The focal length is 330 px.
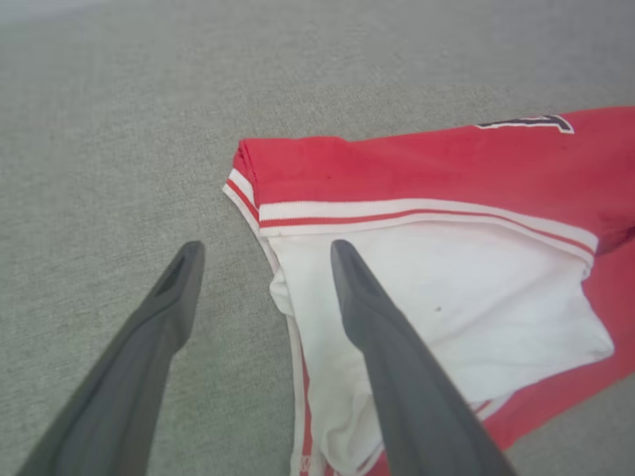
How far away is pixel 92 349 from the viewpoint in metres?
0.14

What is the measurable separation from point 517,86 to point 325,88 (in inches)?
5.78

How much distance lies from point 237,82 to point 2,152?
0.16 metres

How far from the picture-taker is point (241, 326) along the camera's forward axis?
155 millimetres

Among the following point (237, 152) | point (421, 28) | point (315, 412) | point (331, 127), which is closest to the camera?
point (315, 412)

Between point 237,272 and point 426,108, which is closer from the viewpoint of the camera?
point 237,272

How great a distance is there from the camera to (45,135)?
0.614 feet

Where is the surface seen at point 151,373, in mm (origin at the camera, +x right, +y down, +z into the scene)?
(-36, 30, 67)

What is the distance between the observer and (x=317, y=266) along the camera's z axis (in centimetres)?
16.4

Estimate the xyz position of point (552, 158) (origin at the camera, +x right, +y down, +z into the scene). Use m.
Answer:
(0.149, -0.051, 0.215)

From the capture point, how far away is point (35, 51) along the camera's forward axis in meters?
0.23

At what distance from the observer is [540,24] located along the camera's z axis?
11.73 inches

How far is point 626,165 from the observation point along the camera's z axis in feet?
0.72

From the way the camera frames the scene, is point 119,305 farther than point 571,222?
No

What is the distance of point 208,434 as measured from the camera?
0.453 ft

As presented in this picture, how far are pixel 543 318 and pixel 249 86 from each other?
22.2cm

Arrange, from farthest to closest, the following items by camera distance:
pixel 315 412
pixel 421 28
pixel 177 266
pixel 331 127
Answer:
1. pixel 421 28
2. pixel 331 127
3. pixel 315 412
4. pixel 177 266

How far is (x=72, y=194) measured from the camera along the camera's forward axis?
171 millimetres

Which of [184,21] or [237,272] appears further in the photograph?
[184,21]

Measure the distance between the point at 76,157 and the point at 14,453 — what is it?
15.8cm

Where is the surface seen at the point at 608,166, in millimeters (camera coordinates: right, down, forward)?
(187, -46, 218)

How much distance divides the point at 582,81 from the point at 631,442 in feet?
0.83

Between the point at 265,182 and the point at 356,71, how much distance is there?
126 millimetres
